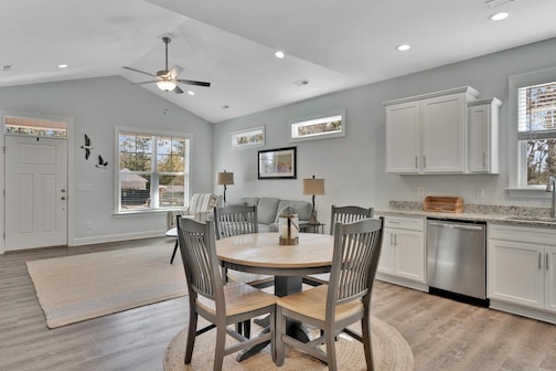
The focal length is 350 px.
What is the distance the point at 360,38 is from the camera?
3354mm

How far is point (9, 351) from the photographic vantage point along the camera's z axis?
2.59 meters

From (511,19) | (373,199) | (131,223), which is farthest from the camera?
(131,223)

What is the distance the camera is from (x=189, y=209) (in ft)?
24.4

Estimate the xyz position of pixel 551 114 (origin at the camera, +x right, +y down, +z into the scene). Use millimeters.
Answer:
(2767, -722, 3385)

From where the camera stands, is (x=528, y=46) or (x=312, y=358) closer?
(x=312, y=358)

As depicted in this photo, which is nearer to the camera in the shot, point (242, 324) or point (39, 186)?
point (242, 324)

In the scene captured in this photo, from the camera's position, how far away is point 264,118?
271 inches

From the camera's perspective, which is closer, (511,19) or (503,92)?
(511,19)

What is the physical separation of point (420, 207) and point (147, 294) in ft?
11.0

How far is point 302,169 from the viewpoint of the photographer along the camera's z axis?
6.06 meters

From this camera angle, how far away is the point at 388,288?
157 inches

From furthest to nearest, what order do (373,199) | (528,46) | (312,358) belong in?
(373,199)
(528,46)
(312,358)

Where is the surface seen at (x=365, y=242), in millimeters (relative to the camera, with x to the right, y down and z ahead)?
(525, 337, 2060)

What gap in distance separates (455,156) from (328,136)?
2.21 m

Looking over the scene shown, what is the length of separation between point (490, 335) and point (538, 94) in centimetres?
245

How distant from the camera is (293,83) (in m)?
5.46

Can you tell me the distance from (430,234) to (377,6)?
238 cm

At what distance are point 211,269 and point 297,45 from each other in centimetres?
256

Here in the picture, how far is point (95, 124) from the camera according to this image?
6.64 meters

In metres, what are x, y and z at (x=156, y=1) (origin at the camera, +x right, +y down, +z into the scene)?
(-0.98, -1.48, 2.75)

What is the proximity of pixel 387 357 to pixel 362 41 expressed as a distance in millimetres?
2840

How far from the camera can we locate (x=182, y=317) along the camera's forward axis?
317 centimetres
